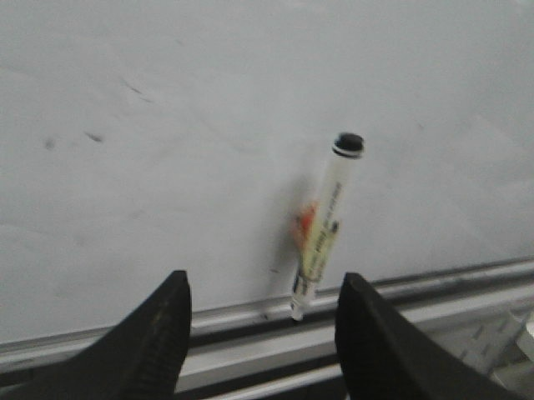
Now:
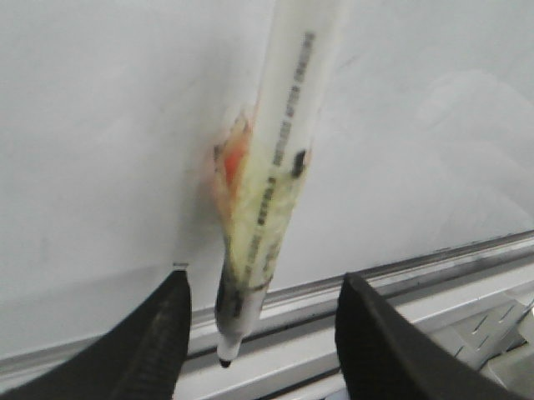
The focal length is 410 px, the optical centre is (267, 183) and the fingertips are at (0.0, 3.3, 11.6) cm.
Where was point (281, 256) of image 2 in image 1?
[326, 266]
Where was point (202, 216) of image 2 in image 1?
[288, 247]
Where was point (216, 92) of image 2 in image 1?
[299, 196]
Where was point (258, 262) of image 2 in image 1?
[315, 268]
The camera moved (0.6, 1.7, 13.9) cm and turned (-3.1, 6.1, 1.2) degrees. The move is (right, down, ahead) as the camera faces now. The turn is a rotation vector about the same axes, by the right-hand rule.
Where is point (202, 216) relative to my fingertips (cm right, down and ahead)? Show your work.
In image 1: (288, 247)
Lens distortion: small
Without the rotation = (288, 247) rotated by (3.1, -6.1, -1.2) degrees = (245, 224)
Disparity in x = 245 - 202 = 43 px
Pixels from centre = 245 - 267 = -22 px
Depth = (focal length * move right - pixels from centre * move ahead) / disparity = (410 * 0.6 - (-22) * 13.9) / 43 = (246 - (-305.8)) / 43 = 551.8 / 43 = 12.8 cm
Right of the camera = (x - centre x) * depth / focal length = (202 - 267) * 12.8 / 410 = -2.0 cm
Down from the camera = (y - centre y) * depth / focal length = (216 - 183) * 12.8 / 410 = 1.0 cm
Offset = (right, down, depth) - fingertips = (-2.0, 1.0, 12.8) - (0.0, 3.3, 11.6) = (-2.0, -2.3, 1.2) cm
Between the fingers? no
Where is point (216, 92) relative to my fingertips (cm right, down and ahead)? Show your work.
In image 1: (299, 196)
Lens distortion: small
Without the rotation = (299, 196) rotated by (3.1, -6.1, -1.2) degrees = (255, 174)
Disparity in y = 174 - 92 = 82 px
Pixels from centre = 174 - 183 = -9 px
Depth = (focal length * move down - pixels from centre * move ahead) / disparity = (410 * 1.7 - (-9) * 13.9) / 82 = (697 - (-125.1)) / 82 = 822.1 / 82 = 10.0 cm
Right of the camera = (x - centre x) * depth / focal length = (216 - 267) * 10.0 / 410 = -1.2 cm
Down from the camera = (y - centre y) * depth / focal length = (92 - 183) * 10.0 / 410 = -2.2 cm
Offset = (right, down, depth) - fingertips = (-1.2, -2.2, 10.0) - (0.0, 3.3, 11.6) = (-1.2, -5.5, -1.6) cm
Between the fingers? no
